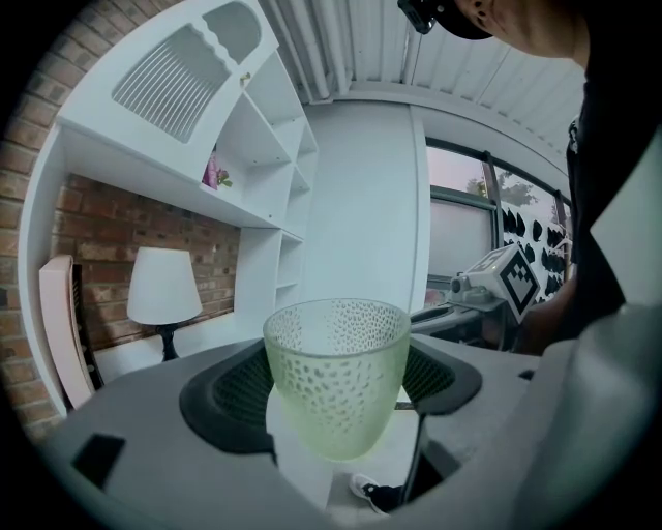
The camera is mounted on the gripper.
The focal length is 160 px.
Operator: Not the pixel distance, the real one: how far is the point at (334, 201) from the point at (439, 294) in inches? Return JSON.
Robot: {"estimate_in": 45.5}
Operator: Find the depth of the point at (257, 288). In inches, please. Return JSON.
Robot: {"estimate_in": 25.7}
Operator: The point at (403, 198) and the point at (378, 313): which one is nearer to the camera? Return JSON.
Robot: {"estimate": "point at (378, 313)"}
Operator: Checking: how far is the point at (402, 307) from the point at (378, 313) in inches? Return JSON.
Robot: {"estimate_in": 41.0}
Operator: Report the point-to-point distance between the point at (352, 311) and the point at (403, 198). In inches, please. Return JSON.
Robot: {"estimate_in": 45.3}
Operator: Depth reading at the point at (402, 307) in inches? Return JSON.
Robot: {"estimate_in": 38.9}
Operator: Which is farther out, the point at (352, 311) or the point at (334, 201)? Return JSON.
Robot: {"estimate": "point at (334, 201)"}
